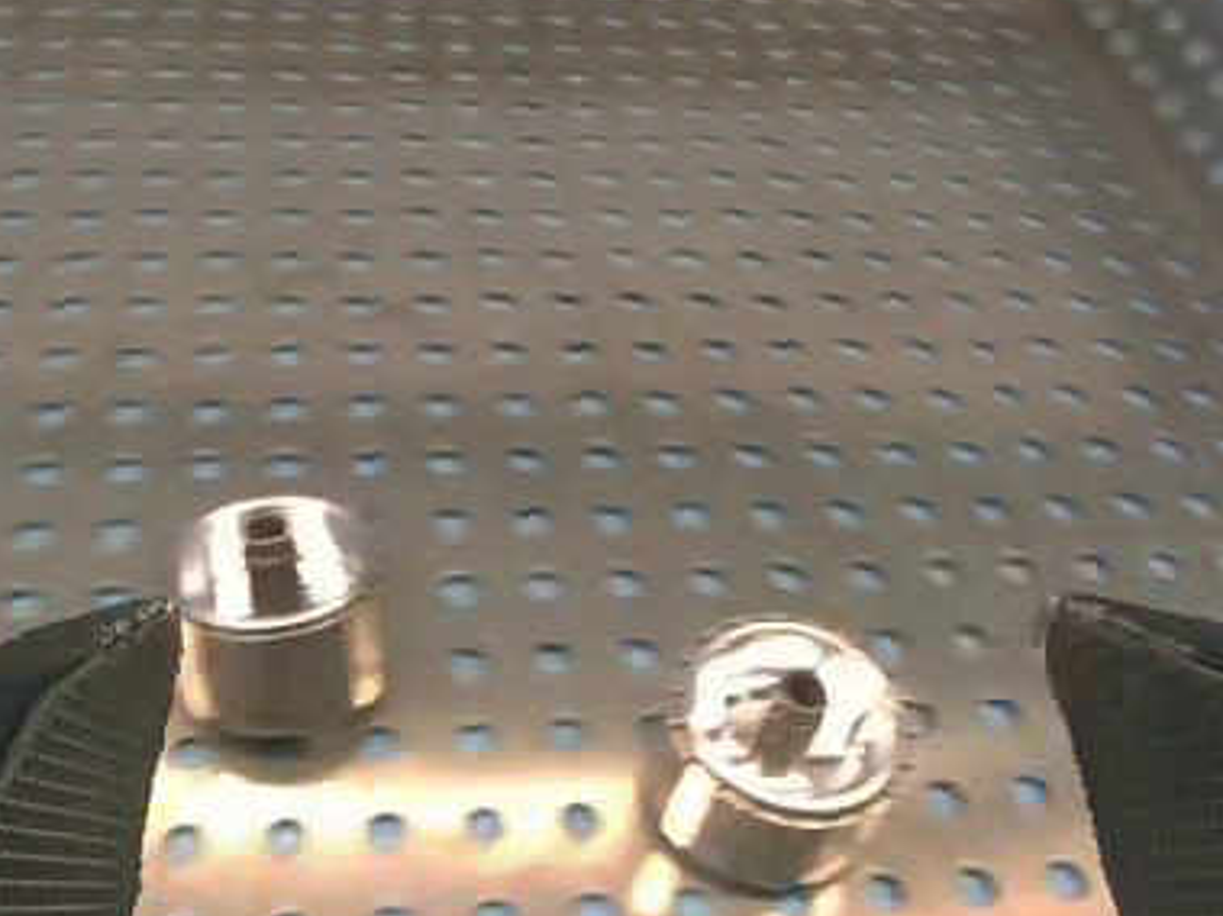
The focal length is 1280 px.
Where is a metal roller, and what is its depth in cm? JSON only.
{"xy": [272, 572], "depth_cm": 20.8}
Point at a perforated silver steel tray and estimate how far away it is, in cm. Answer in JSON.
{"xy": [711, 227], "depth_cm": 31.6}
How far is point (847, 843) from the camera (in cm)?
20.0
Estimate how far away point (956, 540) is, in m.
0.253
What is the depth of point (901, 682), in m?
0.229
